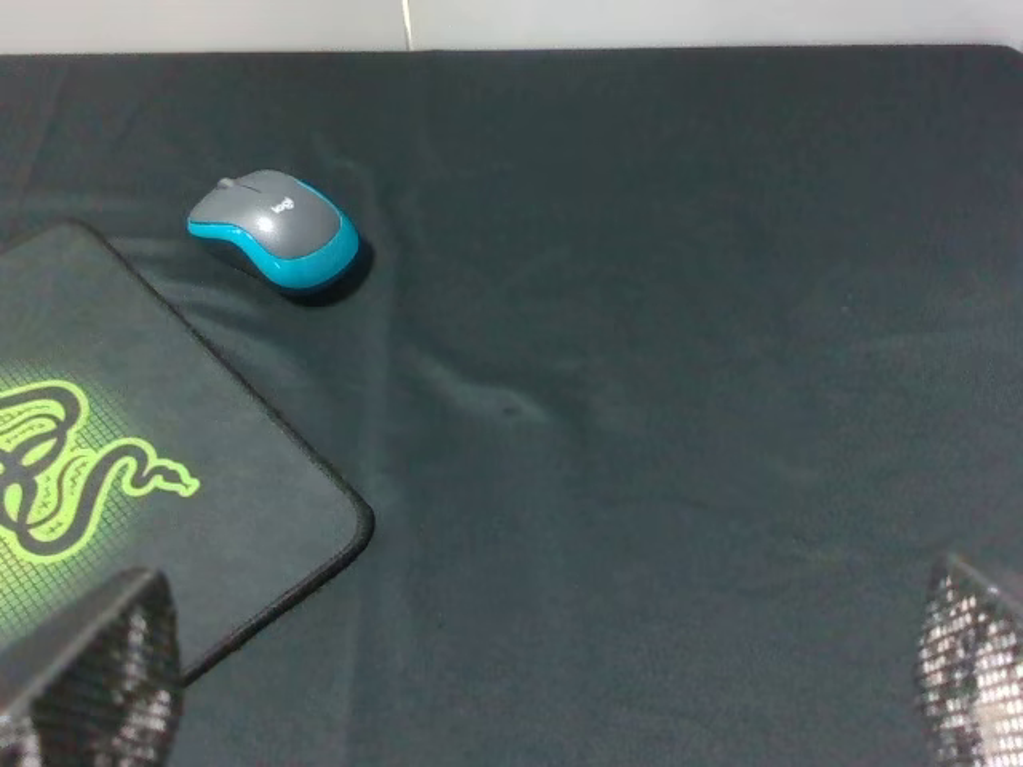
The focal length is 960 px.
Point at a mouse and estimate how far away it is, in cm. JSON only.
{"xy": [285, 235], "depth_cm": 46.4}
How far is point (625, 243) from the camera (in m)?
0.507
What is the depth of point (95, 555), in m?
0.397
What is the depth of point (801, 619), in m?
0.369
